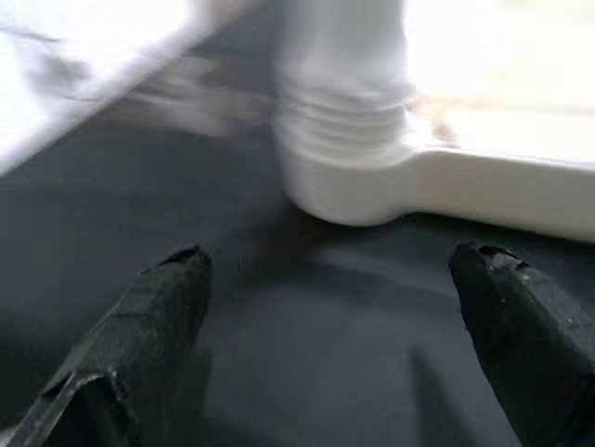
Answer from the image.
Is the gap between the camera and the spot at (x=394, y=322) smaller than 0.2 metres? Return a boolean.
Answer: True
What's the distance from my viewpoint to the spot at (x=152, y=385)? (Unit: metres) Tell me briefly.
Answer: Depth: 0.069 metres.
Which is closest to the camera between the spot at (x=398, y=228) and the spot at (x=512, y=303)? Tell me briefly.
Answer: The spot at (x=512, y=303) is closer to the camera.
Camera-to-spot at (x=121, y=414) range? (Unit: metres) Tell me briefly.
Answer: The camera is 0.061 metres from the spot at (x=121, y=414).
